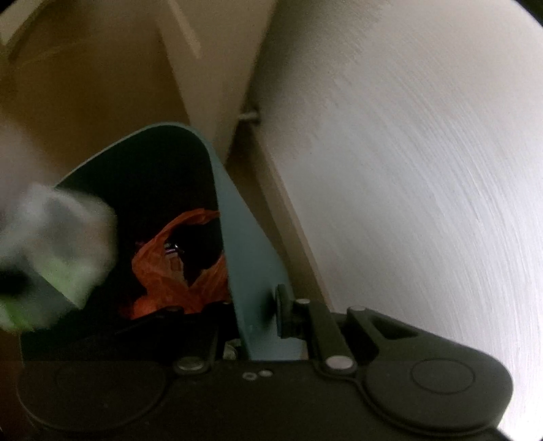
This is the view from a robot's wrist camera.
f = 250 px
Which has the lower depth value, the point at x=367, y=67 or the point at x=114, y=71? Pretty sure it's the point at x=367, y=67.
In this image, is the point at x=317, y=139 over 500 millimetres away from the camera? No.
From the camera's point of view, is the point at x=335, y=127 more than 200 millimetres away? Yes.
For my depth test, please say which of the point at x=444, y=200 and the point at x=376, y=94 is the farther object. The point at x=376, y=94, it's more distant.
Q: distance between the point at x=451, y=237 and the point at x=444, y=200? Estimated: 35 millimetres.
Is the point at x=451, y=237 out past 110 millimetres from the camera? Yes.
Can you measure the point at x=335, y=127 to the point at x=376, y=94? About 80 millimetres, straight-line.
